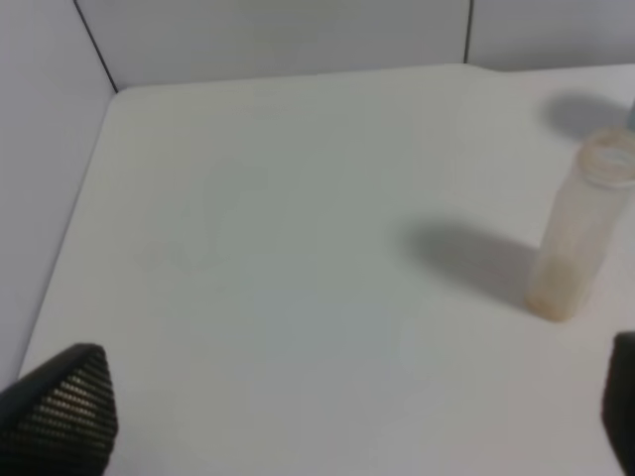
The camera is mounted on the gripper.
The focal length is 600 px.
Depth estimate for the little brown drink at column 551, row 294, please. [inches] 17.5 in
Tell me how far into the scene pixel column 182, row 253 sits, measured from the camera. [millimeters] 541 mm
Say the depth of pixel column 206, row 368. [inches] 17.9 in
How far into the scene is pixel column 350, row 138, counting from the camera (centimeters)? 63.1 cm
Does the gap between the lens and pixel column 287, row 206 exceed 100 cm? No
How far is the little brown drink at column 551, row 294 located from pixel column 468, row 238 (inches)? 3.7 in
